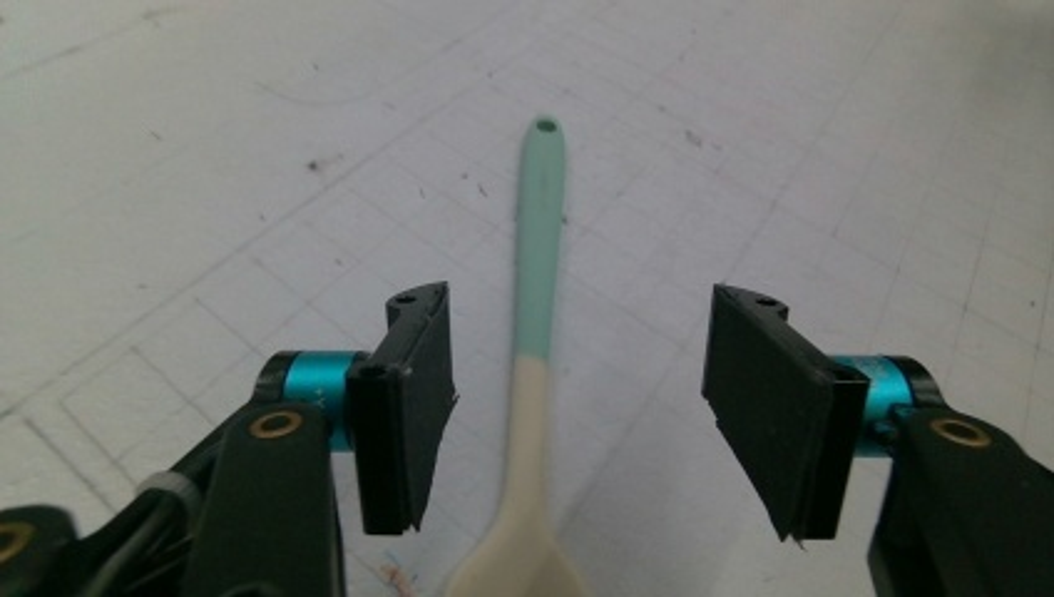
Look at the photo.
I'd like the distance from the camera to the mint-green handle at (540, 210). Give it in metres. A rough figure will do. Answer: 0.19 m.
